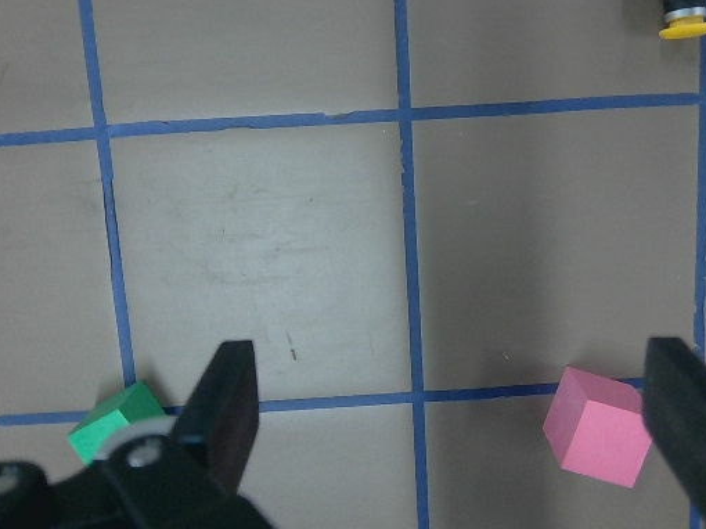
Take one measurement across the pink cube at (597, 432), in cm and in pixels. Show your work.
Physical span ≈ 7.9 cm
Edge pixels: (585, 474), (613, 380)
Span in pixels = √((613 - 585)² + (474 - 380)²) = 98 px
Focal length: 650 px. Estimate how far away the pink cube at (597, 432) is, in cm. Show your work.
Distance = focal length × physical span / span in pixels = 650 × 7.9 / 98 = 52.4 cm
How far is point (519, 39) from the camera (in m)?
0.503
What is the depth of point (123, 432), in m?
0.468
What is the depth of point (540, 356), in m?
0.543
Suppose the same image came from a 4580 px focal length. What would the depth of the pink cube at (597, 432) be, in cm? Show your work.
Distance = focal length × physical span / span in pixels = 4580 × 7.9 / 98 = 369.2 cm
